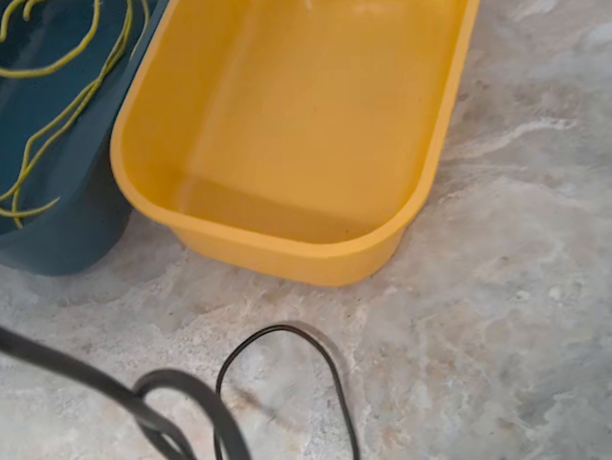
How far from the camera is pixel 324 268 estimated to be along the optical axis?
22.8 centimetres

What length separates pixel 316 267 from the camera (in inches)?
9.02

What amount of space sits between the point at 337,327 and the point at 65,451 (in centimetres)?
16.6

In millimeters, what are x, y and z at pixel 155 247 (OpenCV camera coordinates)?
(-96, 12, 299)

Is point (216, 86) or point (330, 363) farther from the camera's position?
point (216, 86)

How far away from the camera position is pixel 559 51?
331 millimetres

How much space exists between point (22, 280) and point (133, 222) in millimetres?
79

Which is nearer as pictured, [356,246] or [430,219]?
[356,246]

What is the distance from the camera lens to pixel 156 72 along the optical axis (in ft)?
0.912

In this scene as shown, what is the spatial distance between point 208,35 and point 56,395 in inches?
8.90

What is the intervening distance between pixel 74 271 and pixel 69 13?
0.212 metres

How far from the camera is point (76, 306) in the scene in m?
0.286

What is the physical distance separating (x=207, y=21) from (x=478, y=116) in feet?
0.579

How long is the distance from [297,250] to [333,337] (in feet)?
0.228

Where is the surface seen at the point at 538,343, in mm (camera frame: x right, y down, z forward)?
(120, 57, 248)

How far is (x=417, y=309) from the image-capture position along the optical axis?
0.263 meters

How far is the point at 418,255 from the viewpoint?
0.277m

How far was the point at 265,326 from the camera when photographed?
267 mm

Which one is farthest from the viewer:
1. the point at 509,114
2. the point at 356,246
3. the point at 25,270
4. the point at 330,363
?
the point at 509,114

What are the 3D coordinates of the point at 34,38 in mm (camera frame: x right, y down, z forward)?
(-209, -133, 385)

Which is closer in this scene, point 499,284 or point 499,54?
point 499,284

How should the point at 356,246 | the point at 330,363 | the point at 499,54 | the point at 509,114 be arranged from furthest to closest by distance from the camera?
the point at 499,54, the point at 509,114, the point at 330,363, the point at 356,246

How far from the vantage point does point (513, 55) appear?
1.095ft
